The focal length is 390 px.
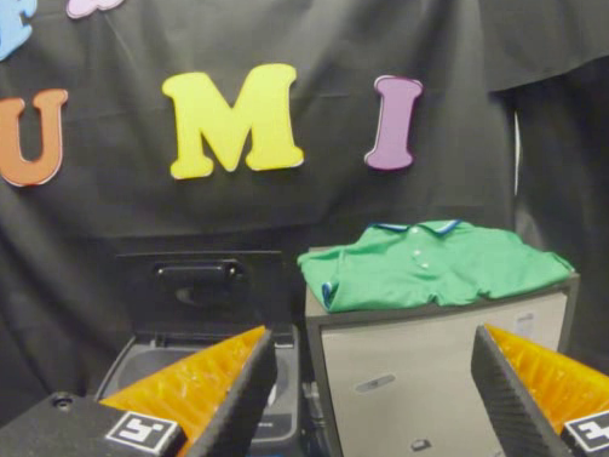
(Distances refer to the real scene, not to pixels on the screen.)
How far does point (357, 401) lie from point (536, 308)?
32.1 centimetres

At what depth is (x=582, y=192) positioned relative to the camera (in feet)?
2.89

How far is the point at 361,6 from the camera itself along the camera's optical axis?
966 millimetres

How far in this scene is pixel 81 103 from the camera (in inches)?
37.39

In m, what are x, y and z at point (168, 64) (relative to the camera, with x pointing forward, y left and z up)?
(0.953, 0.402, 0.498)

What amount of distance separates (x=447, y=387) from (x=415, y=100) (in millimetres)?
905

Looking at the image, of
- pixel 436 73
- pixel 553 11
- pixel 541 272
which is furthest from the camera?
pixel 436 73

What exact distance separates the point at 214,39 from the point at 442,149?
0.77 meters

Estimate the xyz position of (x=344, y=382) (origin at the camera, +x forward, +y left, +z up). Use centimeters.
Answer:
(54.6, -4.9, -26.8)

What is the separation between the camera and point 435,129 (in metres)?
1.09

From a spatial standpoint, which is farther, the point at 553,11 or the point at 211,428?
the point at 553,11

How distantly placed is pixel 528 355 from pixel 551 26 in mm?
1060

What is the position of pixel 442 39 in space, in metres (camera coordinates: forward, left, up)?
(1.044, -0.421, 0.686)

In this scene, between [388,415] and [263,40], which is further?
[263,40]

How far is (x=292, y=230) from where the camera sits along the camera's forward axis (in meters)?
1.09

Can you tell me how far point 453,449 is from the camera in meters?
0.61

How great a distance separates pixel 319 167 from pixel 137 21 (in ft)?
2.46

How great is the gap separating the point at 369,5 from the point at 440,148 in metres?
0.55

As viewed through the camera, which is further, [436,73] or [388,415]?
[436,73]

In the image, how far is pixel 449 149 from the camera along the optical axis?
1.10 meters

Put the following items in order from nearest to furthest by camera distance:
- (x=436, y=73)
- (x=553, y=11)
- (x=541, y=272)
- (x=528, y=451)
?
1. (x=528, y=451)
2. (x=541, y=272)
3. (x=553, y=11)
4. (x=436, y=73)

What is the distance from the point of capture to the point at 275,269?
790 mm

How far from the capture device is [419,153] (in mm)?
1098
